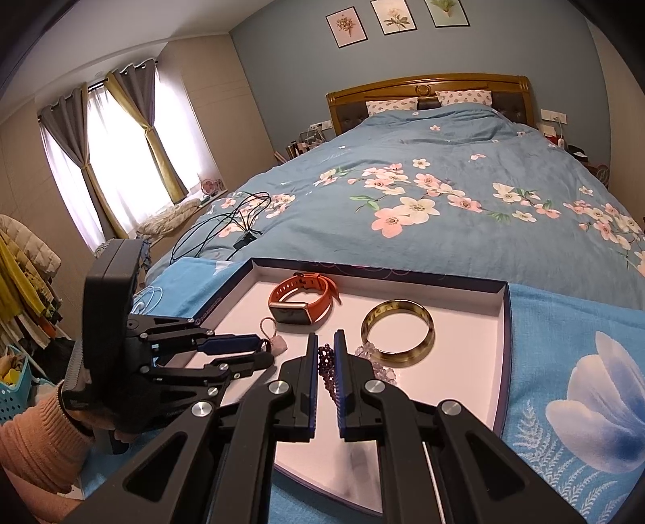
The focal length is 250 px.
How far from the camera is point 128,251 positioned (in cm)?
11.3

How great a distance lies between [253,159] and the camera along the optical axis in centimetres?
247.4

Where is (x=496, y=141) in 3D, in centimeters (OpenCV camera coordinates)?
(88.5, -70.7, 89.6)

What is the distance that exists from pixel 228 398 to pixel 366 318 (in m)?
0.146

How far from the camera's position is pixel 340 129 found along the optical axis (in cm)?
202.6

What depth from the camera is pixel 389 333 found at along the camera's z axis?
20.4 centimetres

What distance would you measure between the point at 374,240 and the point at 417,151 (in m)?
0.625

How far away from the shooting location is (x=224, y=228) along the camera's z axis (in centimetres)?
82.4

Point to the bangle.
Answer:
(397, 333)

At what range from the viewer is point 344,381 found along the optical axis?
82 millimetres

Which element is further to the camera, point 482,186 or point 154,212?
point 154,212

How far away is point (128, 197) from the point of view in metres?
1.737

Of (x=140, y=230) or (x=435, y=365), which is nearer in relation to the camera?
(x=435, y=365)

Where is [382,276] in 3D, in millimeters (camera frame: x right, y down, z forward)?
(56, -3, 230)

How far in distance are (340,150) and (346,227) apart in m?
0.969

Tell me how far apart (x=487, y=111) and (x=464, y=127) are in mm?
320

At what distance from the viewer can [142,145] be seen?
1703mm

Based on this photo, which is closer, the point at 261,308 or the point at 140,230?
the point at 261,308
